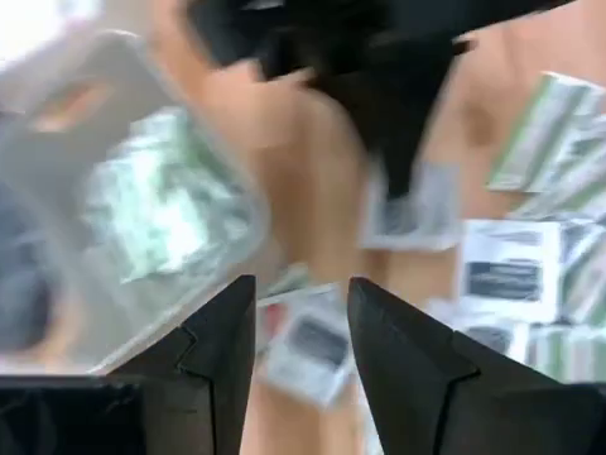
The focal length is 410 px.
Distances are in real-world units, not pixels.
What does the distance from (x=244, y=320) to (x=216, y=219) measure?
0.191m

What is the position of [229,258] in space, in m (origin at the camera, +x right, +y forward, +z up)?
(-0.049, 0.268, -0.021)

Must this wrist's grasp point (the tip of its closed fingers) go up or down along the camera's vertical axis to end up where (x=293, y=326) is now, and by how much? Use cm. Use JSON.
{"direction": "down", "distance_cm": 4.1}

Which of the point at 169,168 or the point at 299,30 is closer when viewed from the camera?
the point at 299,30

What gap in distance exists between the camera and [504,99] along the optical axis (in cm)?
27.0

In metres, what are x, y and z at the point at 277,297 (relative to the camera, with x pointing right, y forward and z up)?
(-0.017, 0.263, -0.045)

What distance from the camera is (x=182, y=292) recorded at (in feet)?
0.906

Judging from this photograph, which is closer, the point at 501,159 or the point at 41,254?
the point at 501,159

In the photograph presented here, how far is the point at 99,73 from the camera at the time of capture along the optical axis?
0.916 feet

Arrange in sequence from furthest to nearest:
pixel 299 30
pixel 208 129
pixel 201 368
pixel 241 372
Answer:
pixel 208 129, pixel 299 30, pixel 241 372, pixel 201 368

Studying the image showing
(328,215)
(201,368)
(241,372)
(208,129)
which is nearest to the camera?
(201,368)

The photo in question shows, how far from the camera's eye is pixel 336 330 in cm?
24.8

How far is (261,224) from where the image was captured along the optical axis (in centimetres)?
28.2

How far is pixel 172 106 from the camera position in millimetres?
296

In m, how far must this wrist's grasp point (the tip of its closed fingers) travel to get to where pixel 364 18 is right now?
0.124

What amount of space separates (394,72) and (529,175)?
0.393 feet

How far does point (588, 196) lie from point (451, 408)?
22.6 cm

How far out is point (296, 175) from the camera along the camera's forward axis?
0.952 feet

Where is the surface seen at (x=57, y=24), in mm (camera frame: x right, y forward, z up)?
(-256, 406, 211)

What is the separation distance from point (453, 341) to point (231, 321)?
0.131 feet

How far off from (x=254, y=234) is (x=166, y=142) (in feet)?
0.290

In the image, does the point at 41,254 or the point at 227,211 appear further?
the point at 41,254

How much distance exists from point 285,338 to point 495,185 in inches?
6.18

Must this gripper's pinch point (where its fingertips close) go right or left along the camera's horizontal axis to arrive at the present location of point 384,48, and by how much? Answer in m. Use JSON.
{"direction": "right", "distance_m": 0.031}

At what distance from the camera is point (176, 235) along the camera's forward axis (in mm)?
253

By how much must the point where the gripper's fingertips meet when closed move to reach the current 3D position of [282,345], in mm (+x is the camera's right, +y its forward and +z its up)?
(-15, 144, -53)

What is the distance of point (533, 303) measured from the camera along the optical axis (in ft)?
0.745
